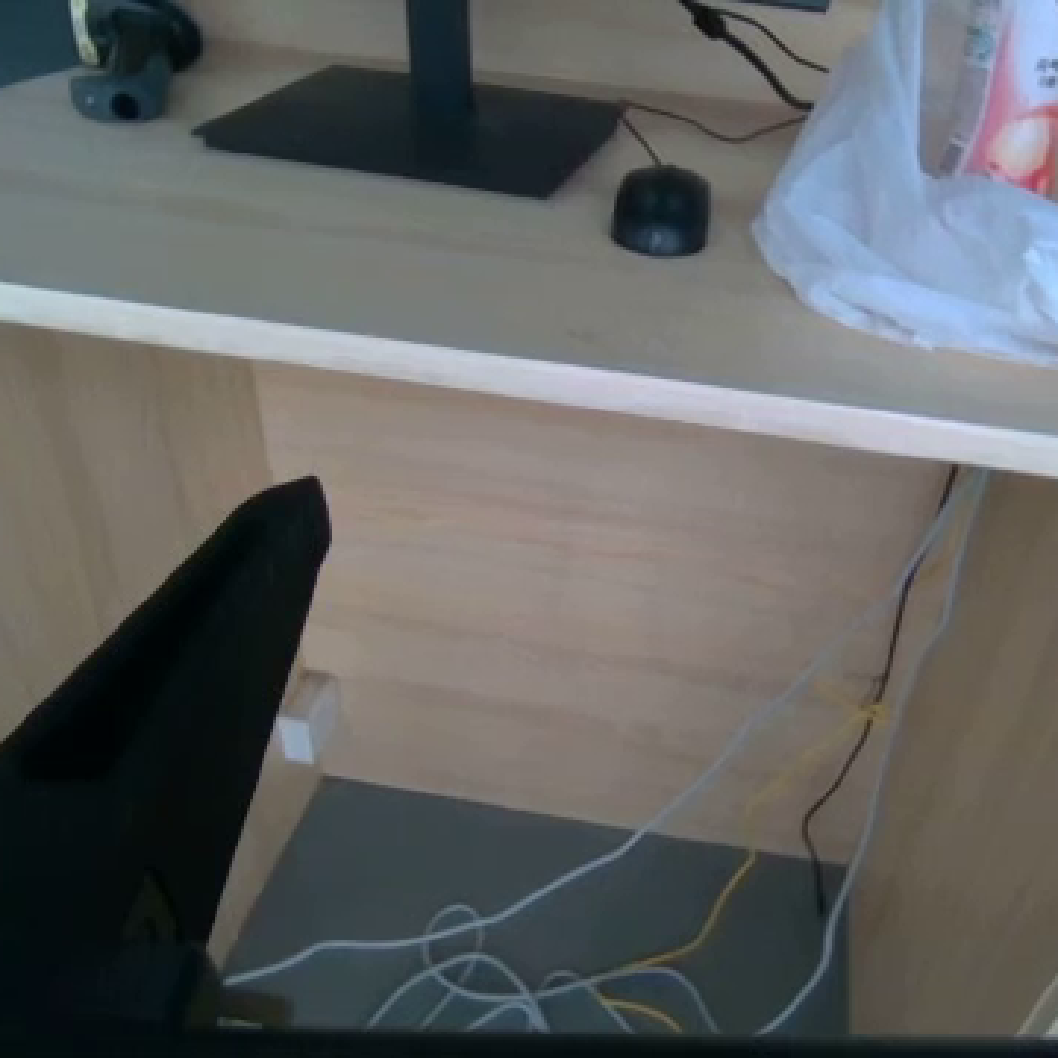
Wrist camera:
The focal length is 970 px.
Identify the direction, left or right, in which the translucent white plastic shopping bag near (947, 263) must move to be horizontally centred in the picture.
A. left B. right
A
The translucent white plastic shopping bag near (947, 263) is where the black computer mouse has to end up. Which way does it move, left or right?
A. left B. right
B
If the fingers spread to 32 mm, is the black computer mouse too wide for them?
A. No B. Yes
B
